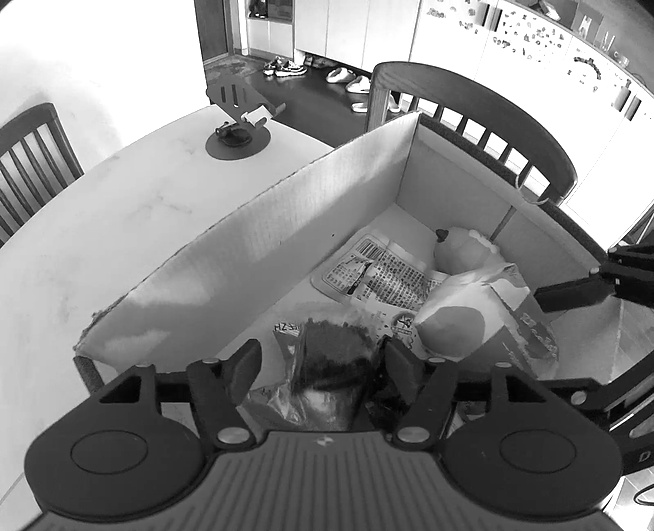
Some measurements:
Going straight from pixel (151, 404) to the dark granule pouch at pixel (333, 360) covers 111 mm.
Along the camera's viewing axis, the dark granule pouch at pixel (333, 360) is 164 mm out.
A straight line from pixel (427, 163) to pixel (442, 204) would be 39 mm long.
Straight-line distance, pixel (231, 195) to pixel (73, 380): 233 mm.
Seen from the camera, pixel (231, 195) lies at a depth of 288 mm.
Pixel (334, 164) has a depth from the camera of 171 mm.
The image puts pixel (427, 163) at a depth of 225 mm.
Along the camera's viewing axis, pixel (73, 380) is 182 mm out.
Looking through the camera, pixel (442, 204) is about 242 mm away.
